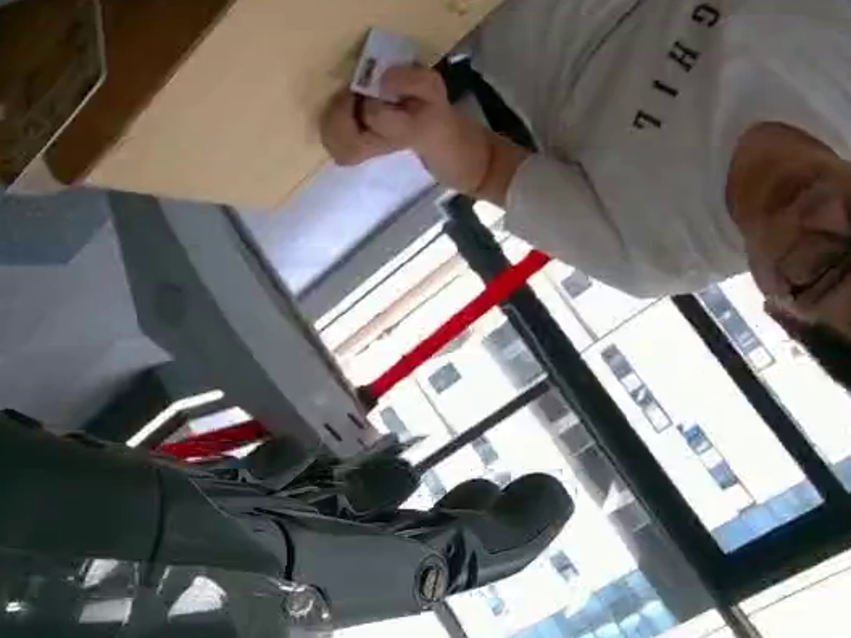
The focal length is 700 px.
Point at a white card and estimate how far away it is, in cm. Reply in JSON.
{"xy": [389, 49], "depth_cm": 61.1}
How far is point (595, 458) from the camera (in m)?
3.647
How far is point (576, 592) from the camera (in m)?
3.717
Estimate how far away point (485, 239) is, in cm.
364.5
